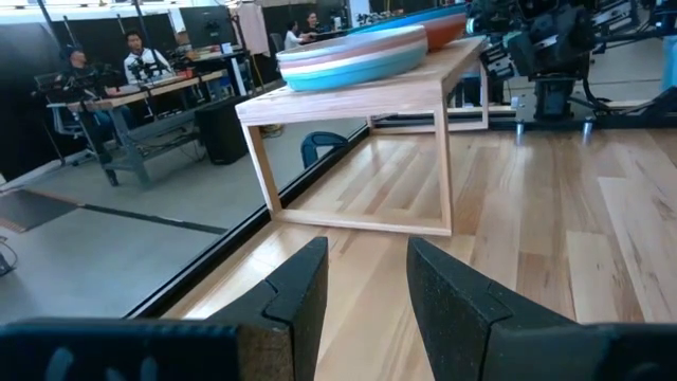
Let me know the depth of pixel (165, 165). Roughly 3700 millimetres.
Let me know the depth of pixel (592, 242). Roughly 344 millimetres.
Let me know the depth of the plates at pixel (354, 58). Roughly 344 millimetres.
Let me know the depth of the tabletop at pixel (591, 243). Roughly 342 millimetres.
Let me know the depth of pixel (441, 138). Roughly 327 millimetres.
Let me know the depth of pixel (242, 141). Roughly 3540 millimetres.
